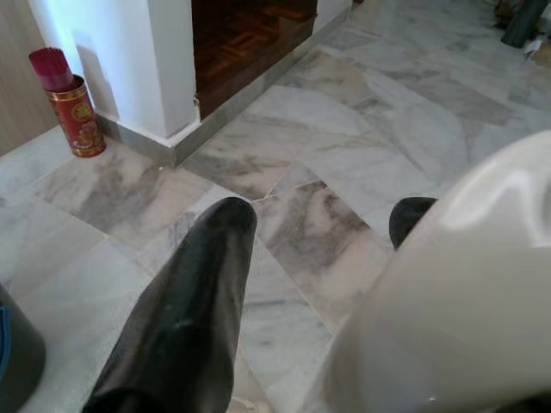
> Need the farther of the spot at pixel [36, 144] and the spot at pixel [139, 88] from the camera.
the spot at pixel [36, 144]
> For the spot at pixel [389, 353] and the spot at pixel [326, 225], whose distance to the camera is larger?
the spot at pixel [326, 225]
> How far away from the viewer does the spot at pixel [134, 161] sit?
around 1.094 m
